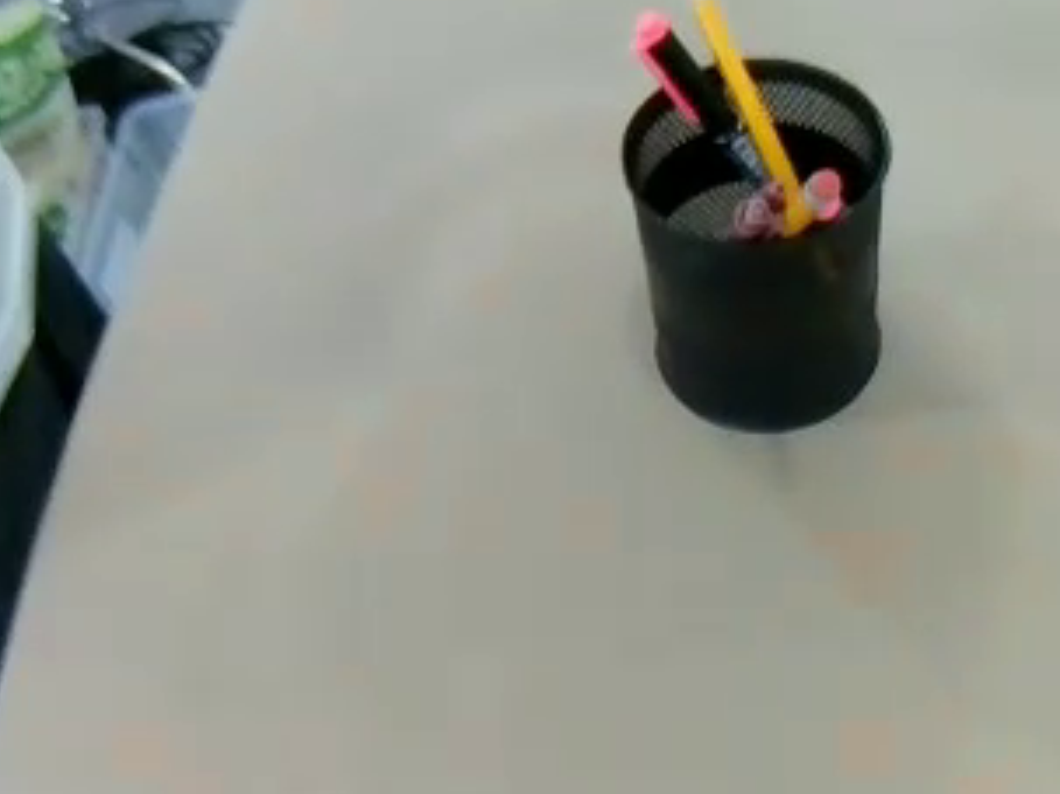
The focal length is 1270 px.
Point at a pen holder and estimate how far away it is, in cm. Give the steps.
Pixel: (767, 330)
Opposite edges: (641, 246), (876, 246)
Apparent span = 876 - 641 = 235 px
Actual span ≈ 7.2 cm
Distance from the camera = focal length * actual span / apparent span = 1270 * 7.2 / 235 = 38.9 cm
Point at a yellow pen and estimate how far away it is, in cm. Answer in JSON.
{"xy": [736, 78], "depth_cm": 37.0}
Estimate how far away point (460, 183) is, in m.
0.520
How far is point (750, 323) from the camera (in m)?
0.395
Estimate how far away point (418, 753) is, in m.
0.399
